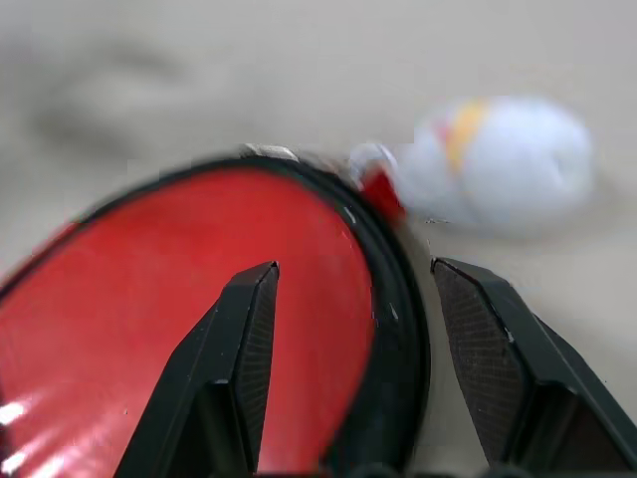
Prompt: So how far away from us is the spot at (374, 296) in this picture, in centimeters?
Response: 15.2

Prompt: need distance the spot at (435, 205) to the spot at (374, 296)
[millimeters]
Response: 44

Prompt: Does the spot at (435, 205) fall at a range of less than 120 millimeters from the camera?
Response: no

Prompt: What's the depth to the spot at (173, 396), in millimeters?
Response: 60

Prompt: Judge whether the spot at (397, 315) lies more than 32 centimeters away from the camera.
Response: no

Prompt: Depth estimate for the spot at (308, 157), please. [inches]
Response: 8.7

